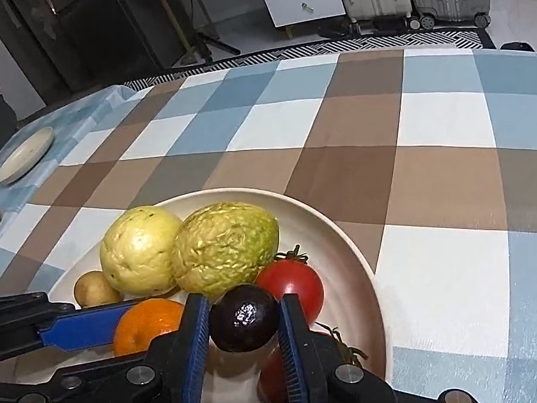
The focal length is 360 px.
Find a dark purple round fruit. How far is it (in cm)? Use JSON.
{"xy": [242, 322], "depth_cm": 11.5}
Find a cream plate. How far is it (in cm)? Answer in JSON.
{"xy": [36, 147], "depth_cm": 77.8}
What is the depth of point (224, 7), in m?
1.970
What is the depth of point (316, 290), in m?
0.142
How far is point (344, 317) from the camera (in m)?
0.142
